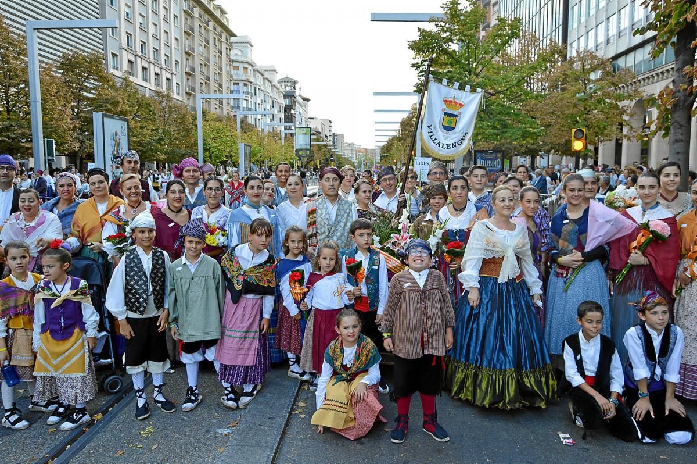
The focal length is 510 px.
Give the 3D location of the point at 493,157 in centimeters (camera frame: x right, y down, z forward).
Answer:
(559, -287, 1950)

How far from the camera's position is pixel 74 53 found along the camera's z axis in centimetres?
2691

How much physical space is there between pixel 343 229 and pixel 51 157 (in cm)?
1135

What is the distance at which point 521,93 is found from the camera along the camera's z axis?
2119 centimetres

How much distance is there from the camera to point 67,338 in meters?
4.17

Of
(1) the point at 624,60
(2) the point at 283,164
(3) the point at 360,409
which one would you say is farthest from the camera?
(1) the point at 624,60

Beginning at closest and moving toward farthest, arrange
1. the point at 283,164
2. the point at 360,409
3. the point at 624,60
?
the point at 360,409 < the point at 283,164 < the point at 624,60

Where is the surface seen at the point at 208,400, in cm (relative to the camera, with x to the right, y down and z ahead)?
(-126, 153, 459)

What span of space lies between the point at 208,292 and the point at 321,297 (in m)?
1.00

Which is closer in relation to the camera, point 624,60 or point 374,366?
point 374,366

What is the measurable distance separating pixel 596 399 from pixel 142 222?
3930 mm

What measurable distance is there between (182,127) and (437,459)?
38.4 meters

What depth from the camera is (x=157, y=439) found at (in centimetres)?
393

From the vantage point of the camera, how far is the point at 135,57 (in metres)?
46.4

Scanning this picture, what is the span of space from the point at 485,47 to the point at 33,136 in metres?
15.5

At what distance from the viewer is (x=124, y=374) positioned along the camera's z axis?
5238 mm

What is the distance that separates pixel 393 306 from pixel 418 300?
0.21 metres

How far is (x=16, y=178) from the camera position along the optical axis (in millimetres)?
13805

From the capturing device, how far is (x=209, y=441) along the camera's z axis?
3.89m

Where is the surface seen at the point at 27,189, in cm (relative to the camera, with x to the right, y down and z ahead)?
(-325, -43, 514)

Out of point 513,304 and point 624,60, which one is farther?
point 624,60

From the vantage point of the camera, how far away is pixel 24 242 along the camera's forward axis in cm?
432
